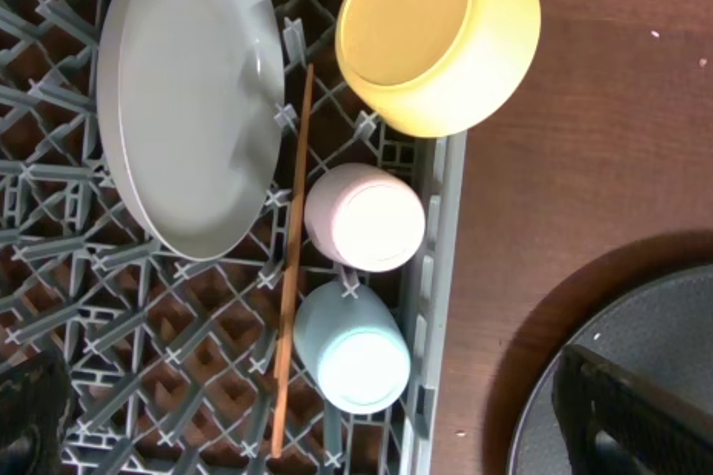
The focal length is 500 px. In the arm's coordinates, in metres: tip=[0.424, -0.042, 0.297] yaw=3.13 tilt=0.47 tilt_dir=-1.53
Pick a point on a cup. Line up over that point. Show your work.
Cup: pixel (351, 345)
Going straight down, the gripper lands at: (323, 256)
Offset right in the picture: about 0.017 m
Offset up in the picture: about -0.050 m
Picture right, in the arm's axes = (cos(yaw), sin(yaw)) = (cos(3.13), sin(3.13)) = (-1.000, 0.012)
Picture up, in the arm's axes = (-sin(yaw), cos(yaw)) = (-0.012, -1.000)
Move = offset right * picture right + offset up * picture up = 0.017 * (-1.000, 0.012) + (-0.050) * (-0.012, -1.000) = (-0.016, 0.050) m
New position = tip + move = (0.424, -0.042) + (-0.016, 0.050) = (0.408, 0.008) m
Distance to move = sqrt((-0.016)^2 + 0.050^2) = 0.052 m
Lined up to begin with (within 0.02 m)? 0.052 >= 0.02, so no
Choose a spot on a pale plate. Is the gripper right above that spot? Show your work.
Pale plate: pixel (189, 66)
Going straight down, the gripper lands at: (323, 256)
Offset right in the picture: about -0.079 m
Offset up in the picture: about 0.113 m
Picture right, in the arm's axes = (cos(yaw), sin(yaw)) = (cos(3.13), sin(3.13)) = (-1.000, 0.012)
Picture up, in the arm's axes = (-sin(yaw), cos(yaw)) = (-0.012, -1.000)
Move = offset right * picture right + offset up * picture up = -0.079 * (-1.000, 0.012) + 0.113 * (-0.012, -1.000) = (0.078, -0.114) m
New position = tip + move = (0.424, -0.042) + (0.078, -0.114) = (0.502, -0.156) m
Distance to move = sqrt(0.078^2 + (-0.114)^2) = 0.138 m
Lined up (within 0.02 m)? 0.138 >= 0.02, so no
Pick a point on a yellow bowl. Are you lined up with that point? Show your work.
Yellow bowl: pixel (440, 14)
Going straight down, the gripper lands at: (323, 256)
Offset right in the picture: about 0.059 m
Offset up in the picture: about 0.132 m
Picture right, in the arm's axes = (cos(yaw), sin(yaw)) = (cos(3.13), sin(3.13)) = (-1.000, 0.012)
Picture up, in the arm's axes = (-sin(yaw), cos(yaw)) = (-0.012, -1.000)
Move = offset right * picture right + offset up * picture up = 0.059 * (-1.000, 0.012) + 0.132 * (-0.012, -1.000) = (-0.061, -0.131) m
New position = tip + move = (0.424, -0.042) + (-0.061, -0.131) = (0.363, -0.173) m
Distance to move = sqrt((-0.061)^2 + (-0.131)^2) = 0.145 m
Lined up (within 0.02 m)? 0.145 >= 0.02, so no
